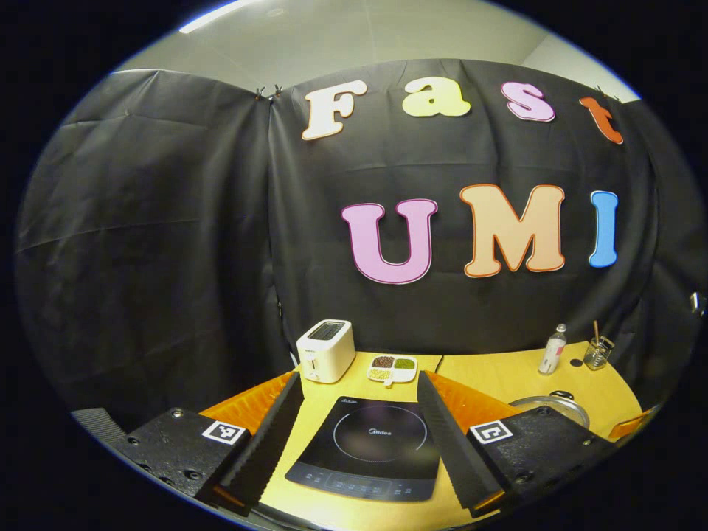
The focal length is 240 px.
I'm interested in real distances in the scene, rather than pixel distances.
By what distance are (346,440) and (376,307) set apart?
0.506m

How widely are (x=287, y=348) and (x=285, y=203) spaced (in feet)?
2.346

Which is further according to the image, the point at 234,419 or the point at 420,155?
the point at 420,155

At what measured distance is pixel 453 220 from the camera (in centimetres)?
63.2

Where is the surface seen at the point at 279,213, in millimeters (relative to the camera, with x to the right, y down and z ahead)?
(-293, -231, 872)

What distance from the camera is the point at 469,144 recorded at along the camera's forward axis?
0.562m

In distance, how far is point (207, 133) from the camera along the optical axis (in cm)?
59.0

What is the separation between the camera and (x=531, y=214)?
20.72 inches

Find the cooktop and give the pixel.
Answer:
[367,450]

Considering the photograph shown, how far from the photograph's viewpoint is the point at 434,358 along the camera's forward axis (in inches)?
28.30

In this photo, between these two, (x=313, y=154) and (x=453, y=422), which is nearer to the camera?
(x=453, y=422)

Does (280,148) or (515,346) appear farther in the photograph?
(280,148)

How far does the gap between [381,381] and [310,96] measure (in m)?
1.236

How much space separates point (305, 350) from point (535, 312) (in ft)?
2.411

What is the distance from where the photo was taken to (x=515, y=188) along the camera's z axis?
533 mm

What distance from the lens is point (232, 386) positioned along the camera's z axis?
0.707 m

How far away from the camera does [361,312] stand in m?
0.812

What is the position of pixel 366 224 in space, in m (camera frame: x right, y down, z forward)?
(0.041, -0.151, 0.751)
